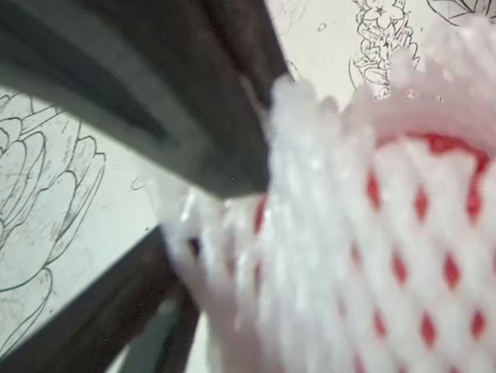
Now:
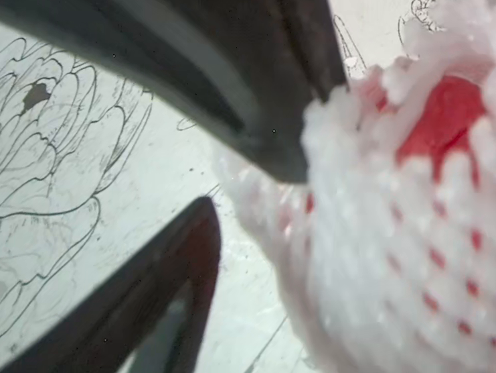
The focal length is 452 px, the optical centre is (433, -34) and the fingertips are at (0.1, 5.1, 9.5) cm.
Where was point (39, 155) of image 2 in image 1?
out of view
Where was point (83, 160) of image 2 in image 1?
[33, 230]
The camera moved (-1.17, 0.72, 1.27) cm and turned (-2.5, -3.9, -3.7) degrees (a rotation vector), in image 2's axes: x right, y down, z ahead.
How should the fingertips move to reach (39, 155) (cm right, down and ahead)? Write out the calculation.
Match in image 1: out of view, so can't triangulate
Depth by eye ≈ 21.1 cm
Right of the camera ≈ -18.4 cm
Down from the camera ≈ 8.3 cm
Offset = (right, down, depth) − fingertips = (-18.4, 8.3, 21.1) − (0.1, 5.1, 9.5) = (-18.5, 3.2, 11.6) cm
Would the fingertips close on that exact spot? no
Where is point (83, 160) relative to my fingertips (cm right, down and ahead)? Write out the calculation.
Match in image 1: (33, 230)
Lens distortion: small
With the camera's turn undone = (33, 230) rotated by (2.5, 3.9, 3.7) degrees = (79, 168)
Disparity in y = 168 − 160 = 8 px, too small to triangulate
Depth by eye ≈ 20.5 cm
Right of the camera ≈ -15.9 cm
Down from the camera ≈ 8.2 cm
Offset = (right, down, depth) − fingertips = (-15.9, 8.2, 20.5) − (0.1, 5.1, 9.5) = (-16.0, 3.1, 11.0) cm
Would the fingertips close on that exact spot? no
